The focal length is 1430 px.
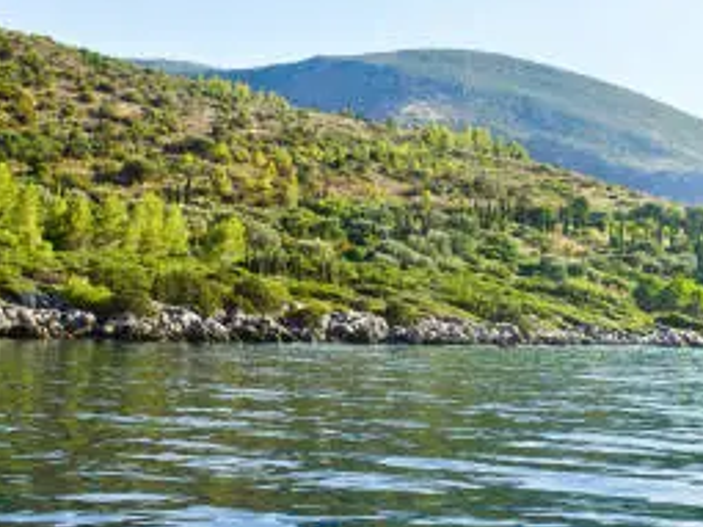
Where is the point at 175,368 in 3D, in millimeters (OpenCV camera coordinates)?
(-7818, 4643, 62988)

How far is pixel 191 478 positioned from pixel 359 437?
387 inches

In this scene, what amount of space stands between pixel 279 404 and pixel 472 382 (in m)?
19.2

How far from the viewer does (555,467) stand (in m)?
29.0

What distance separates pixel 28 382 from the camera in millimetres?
49448

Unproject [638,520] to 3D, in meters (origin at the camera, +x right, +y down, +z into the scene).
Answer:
(4.37, 3.92, 22.13)

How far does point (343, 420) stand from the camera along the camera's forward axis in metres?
38.9

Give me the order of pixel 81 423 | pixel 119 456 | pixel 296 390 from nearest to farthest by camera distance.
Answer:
pixel 119 456
pixel 81 423
pixel 296 390

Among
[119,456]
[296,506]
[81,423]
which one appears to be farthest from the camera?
[81,423]

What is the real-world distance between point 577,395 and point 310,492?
32328 mm

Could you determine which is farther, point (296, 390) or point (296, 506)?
point (296, 390)

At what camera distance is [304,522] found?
20520 mm

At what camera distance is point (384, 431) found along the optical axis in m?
36.1

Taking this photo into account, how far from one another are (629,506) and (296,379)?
1390 inches

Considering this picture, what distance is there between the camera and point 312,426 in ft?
120

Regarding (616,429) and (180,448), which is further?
(616,429)

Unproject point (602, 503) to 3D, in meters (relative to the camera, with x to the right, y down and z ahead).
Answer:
(4.13, 3.96, 23.87)

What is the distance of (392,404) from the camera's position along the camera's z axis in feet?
152

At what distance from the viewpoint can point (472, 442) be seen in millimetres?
34033

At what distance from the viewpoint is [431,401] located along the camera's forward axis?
48331mm

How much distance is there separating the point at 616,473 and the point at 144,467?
930cm

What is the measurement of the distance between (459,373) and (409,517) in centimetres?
4750
